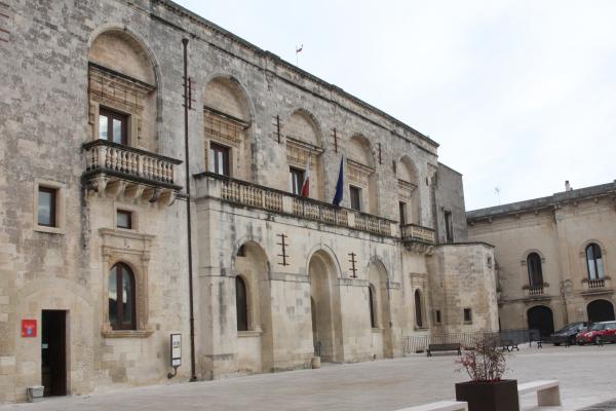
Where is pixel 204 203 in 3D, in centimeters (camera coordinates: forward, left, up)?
(2208, 324, 5)

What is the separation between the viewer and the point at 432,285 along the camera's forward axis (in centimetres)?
3647

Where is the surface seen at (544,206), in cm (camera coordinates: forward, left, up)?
(4550, -1529, -3)

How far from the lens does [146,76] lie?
21.6m

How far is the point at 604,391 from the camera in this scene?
43.2 ft

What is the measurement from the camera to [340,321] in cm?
2770

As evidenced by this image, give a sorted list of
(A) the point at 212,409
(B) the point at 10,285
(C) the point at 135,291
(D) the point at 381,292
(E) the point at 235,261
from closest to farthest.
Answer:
(A) the point at 212,409, (B) the point at 10,285, (C) the point at 135,291, (E) the point at 235,261, (D) the point at 381,292

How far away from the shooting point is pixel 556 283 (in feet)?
147

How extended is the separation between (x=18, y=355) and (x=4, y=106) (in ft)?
19.4

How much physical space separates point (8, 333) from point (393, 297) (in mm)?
19217

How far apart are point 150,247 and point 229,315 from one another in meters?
3.49

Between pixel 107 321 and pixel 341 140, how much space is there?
15381 millimetres

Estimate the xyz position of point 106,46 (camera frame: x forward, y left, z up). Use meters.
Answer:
(20.56, 5.89, 4.63)

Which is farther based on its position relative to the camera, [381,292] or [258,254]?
[381,292]

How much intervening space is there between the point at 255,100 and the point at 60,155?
921 cm

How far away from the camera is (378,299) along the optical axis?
3180cm

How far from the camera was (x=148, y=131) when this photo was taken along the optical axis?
21.5 meters

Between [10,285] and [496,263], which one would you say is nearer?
[10,285]

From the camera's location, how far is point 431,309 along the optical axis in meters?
36.3

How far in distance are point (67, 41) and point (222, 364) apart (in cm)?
1025

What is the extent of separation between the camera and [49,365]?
1769 centimetres

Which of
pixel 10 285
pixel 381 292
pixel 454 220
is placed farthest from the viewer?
pixel 454 220
